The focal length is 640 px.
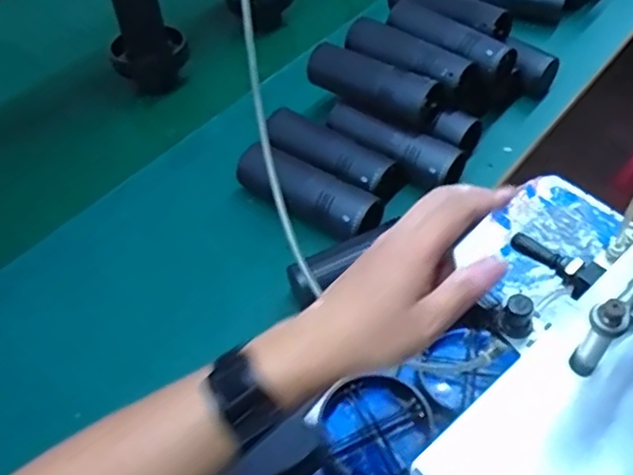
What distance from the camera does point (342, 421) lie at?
0.579m

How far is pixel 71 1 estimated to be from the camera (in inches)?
42.83

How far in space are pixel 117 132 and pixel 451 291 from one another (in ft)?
1.916

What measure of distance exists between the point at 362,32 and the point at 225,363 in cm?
49.8

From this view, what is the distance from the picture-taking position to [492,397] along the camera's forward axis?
41.9cm

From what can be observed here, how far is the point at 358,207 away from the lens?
2.150 ft

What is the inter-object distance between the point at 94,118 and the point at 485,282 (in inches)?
24.49

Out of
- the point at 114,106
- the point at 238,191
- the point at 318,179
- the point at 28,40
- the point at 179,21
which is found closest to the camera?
the point at 318,179

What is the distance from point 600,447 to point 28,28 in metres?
1.059

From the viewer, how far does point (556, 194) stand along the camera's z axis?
0.726 meters

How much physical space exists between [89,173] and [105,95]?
0.117 meters

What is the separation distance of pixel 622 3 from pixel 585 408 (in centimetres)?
78.3

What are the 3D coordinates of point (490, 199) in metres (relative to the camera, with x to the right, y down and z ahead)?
(0.115, -0.025, 0.411)

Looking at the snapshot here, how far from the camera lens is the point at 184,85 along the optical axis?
86.2 cm

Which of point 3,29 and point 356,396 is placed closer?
point 356,396

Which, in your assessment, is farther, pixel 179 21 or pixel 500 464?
pixel 179 21

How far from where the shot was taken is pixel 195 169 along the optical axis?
77.7 centimetres

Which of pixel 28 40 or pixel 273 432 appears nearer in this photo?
pixel 273 432

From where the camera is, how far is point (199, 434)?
399mm

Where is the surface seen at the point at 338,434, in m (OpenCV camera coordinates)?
(0.021, 0.173, 0.575)

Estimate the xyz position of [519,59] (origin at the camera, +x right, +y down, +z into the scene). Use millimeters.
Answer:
(254, -223, 774)

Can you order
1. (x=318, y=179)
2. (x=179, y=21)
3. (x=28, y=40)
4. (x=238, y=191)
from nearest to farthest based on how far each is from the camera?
(x=318, y=179) < (x=238, y=191) < (x=179, y=21) < (x=28, y=40)

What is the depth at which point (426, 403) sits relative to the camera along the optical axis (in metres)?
0.587
